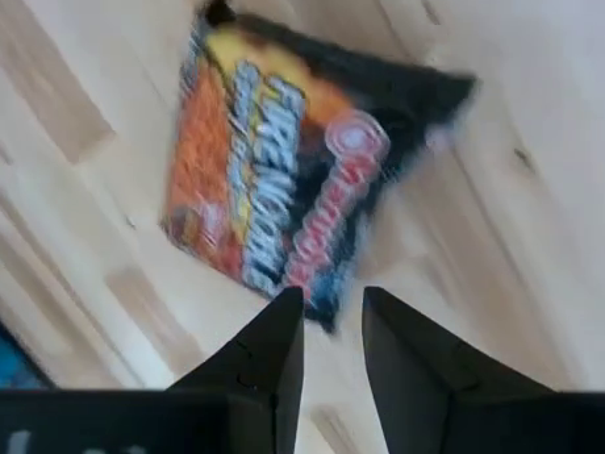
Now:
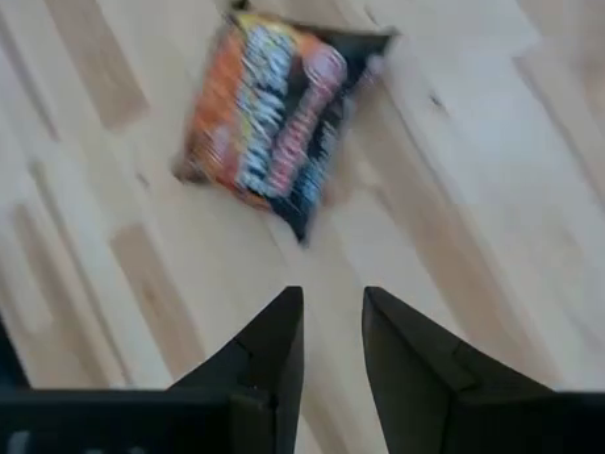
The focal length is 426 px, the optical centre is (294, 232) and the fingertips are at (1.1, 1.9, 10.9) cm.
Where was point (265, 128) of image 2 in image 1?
[274, 215]
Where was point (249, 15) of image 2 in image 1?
[226, 35]
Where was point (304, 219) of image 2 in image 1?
[332, 315]
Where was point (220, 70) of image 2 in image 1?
[197, 129]
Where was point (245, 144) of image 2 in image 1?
[249, 234]
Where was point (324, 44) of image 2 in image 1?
[352, 101]
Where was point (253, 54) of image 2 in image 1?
[242, 111]
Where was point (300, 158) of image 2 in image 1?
[323, 264]
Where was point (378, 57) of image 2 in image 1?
[441, 126]
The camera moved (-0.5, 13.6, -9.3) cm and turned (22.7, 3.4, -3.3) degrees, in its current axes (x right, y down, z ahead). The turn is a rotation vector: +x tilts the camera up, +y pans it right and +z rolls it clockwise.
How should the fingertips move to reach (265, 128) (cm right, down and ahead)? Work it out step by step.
Match in image 1: (274, 215)
Lens distortion: small
With the camera's turn undone = (274, 215) rotated by (-22.7, -3.4, 3.3) degrees = (242, 389)
Shift in y = 389 − 128 = 261 px
Pixels from centre = 389 − 232 = 157 px
Depth = (focal length × move down − pixels from centre × move ahead) ÷ shift = (426 × 13.6 − 157 × (-9.3)) ÷ 261 = (5793.6 − (-1460.1)) ÷ 261 = 7253.7 ÷ 261 = 27.8 cm
Right of the camera = (x − centre x) × depth ÷ focal length = (265 − 294) × 27.8 ÷ 426 = -1.9 cm
Down from the camera = (y − centre y) × depth ÷ focal length = (128 − 232) × 27.8 ÷ 426 = -6.8 cm
Offset = (right, down, depth) − fingertips = (-1.9, -6.8, 27.8) − (1.1, 1.9, 10.9) = (-3.0, -8.7, 16.9) cm
Between the fingers? no
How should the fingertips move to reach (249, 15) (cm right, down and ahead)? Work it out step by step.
Match in image 1: (226, 35)
Lens distortion: small
With the camera's turn undone = (226, 35) rotated by (-22.7, -3.4, 3.3) degrees = (213, 211)
Shift in y = 211 − 15 = 196 px
Pixels from centre = 211 − 232 = -21 px
Depth = (focal length × move down − pixels from centre × move ahead) ÷ shift = (426 × 13.6 − (-21) × (-9.3)) ÷ 196 = (5793.6 − 195.3) ÷ 196 = 5598.3 ÷ 196 = 28.6 cm
Right of the camera = (x − centre x) × depth ÷ focal length = (249 − 294) × 28.6 ÷ 426 = -3.0 cm
Down from the camera = (y − centre y) × depth ÷ focal length = (15 − 232) × 28.6 ÷ 426 = -14.6 cm
Offset = (right, down, depth) − fingertips = (-3.0, -14.6, 28.6) − (1.1, 1.9, 10.9) = (-4.1, -16.5, 17.7) cm
Between the fingers? no
